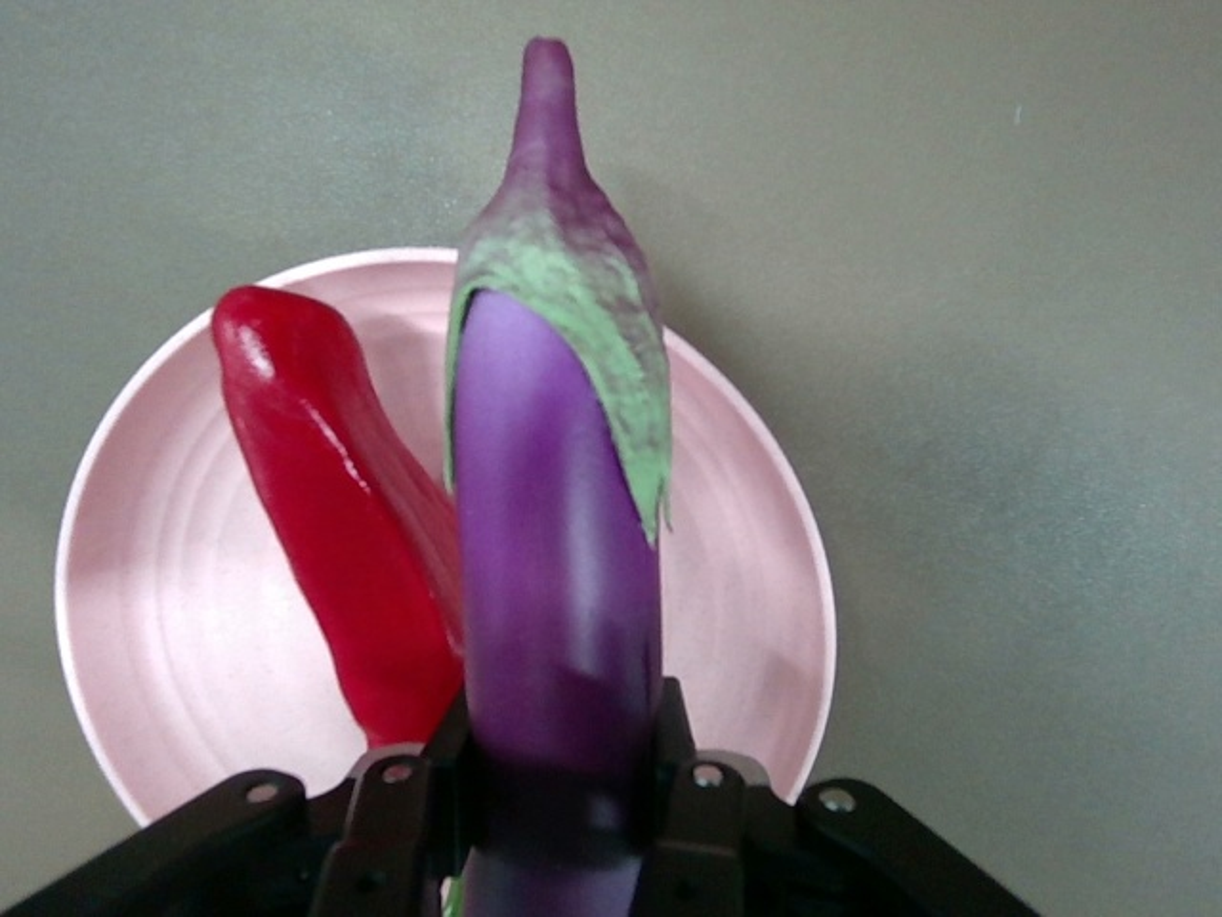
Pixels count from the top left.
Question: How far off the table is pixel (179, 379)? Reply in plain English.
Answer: Its height is 2.3 cm.

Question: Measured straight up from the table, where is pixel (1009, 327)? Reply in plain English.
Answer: It's 0.0 cm up.

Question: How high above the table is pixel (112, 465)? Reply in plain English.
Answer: It's 2.5 cm up.

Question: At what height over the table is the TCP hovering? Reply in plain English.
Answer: The tips are 4.9 cm up.

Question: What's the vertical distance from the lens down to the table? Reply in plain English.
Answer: It's 19.7 cm up.

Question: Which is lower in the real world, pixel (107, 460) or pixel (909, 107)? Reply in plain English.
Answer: Pixel (909, 107) is lower.

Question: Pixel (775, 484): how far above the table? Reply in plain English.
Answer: Its height is 2.4 cm.

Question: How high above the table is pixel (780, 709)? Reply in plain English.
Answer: It's 1.8 cm up.

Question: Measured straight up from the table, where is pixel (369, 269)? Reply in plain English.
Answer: Its height is 2.5 cm.

